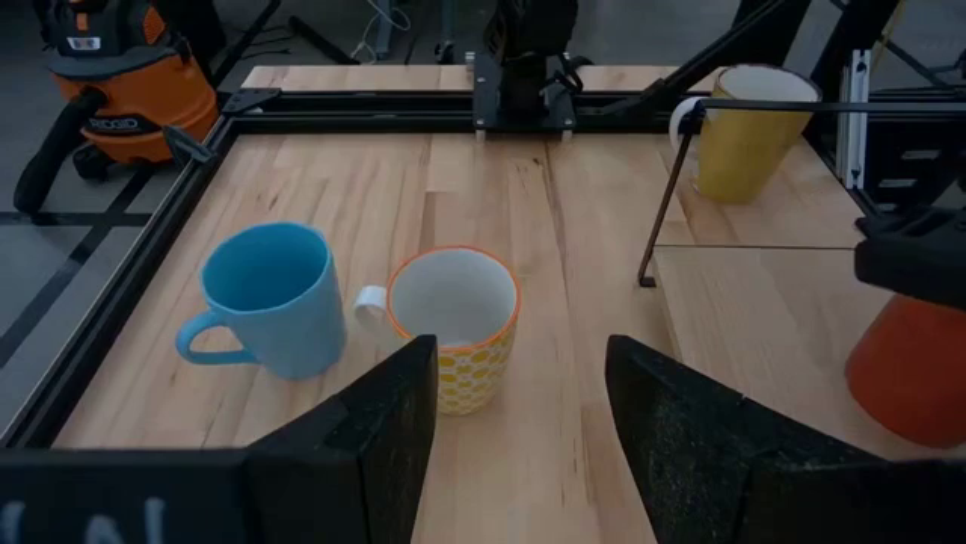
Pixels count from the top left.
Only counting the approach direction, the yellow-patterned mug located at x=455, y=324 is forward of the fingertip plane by 21.3 centimetres.
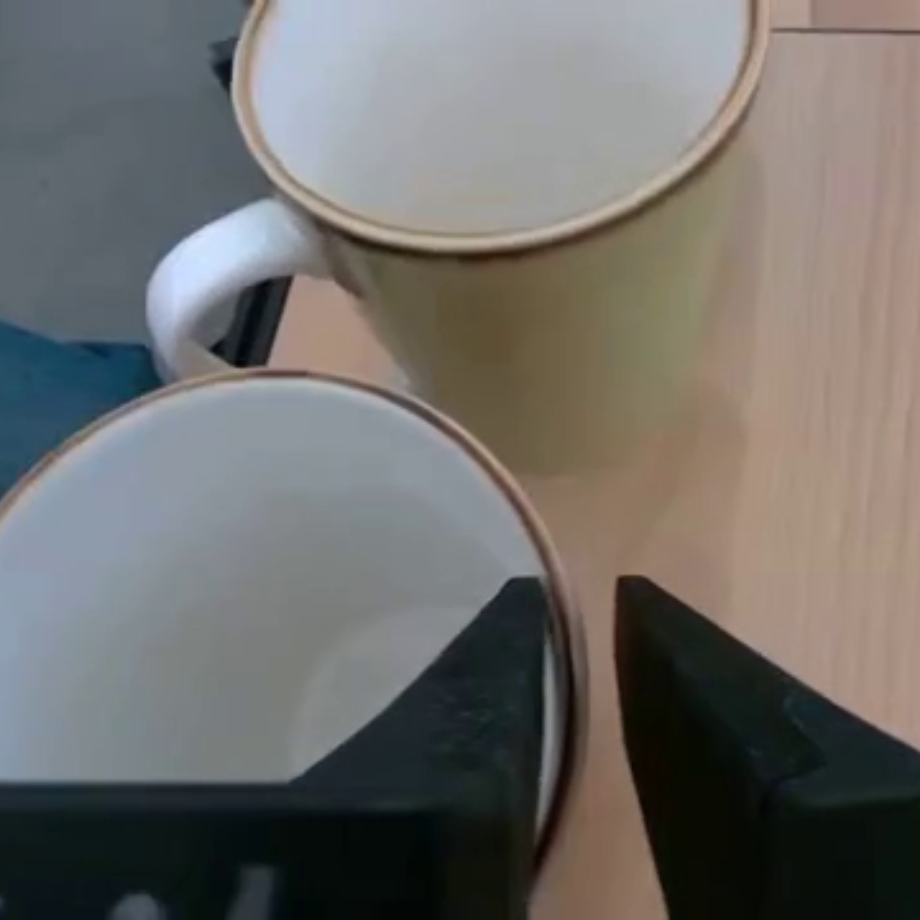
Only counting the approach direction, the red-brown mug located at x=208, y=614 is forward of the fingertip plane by 2.5 centimetres.
